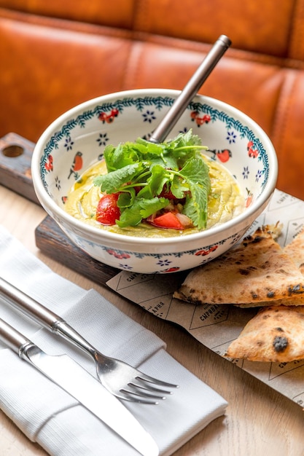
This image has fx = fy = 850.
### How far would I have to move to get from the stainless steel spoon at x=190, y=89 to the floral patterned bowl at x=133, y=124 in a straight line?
~5.8 cm

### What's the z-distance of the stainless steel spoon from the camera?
~66.5 cm

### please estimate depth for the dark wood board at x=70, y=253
~64.4 cm

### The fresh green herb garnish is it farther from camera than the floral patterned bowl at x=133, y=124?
no

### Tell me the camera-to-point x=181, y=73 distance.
~88.8 cm

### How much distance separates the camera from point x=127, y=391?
~54.4 cm

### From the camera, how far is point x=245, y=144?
~65.8 cm

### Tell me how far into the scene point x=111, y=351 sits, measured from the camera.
~57.9 cm

